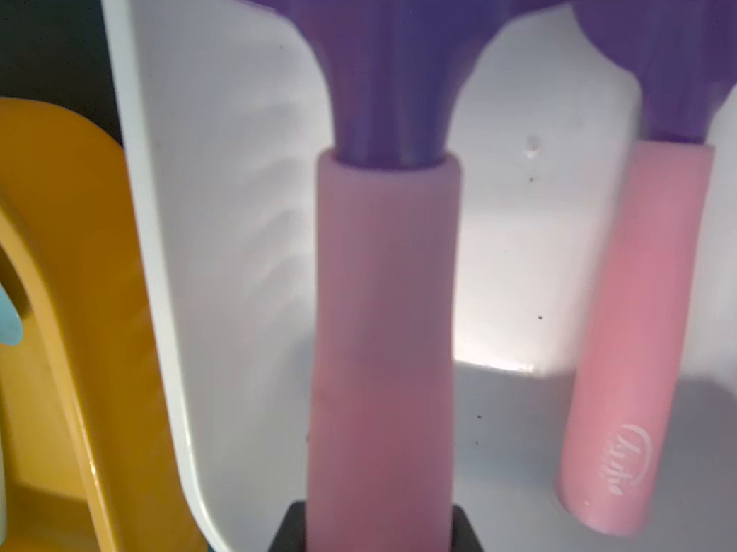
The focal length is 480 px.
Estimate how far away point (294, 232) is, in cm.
15.1
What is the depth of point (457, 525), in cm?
8.3
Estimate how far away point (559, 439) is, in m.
0.17
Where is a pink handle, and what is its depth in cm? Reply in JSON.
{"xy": [636, 325], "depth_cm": 12.4}
